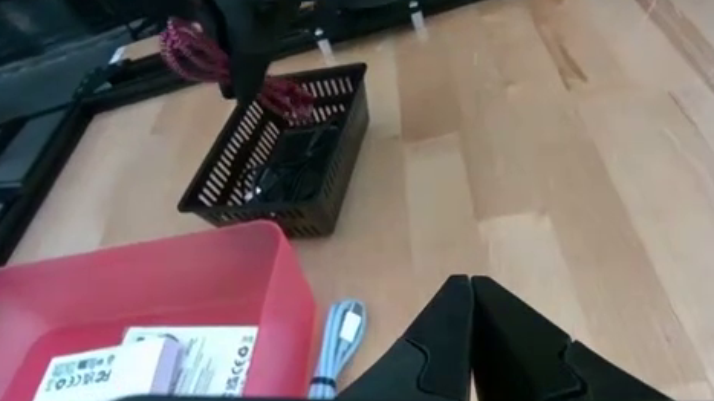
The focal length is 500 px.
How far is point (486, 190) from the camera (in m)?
0.355
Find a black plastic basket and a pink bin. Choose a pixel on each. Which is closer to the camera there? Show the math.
Black plastic basket: at (246, 187), depth ≈ 40.1 cm
Pink bin: at (25, 314), depth ≈ 36.2 cm
Depths: 36.2 < 40.1
Closer: pink bin
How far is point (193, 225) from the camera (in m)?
0.416
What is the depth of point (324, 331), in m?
0.312
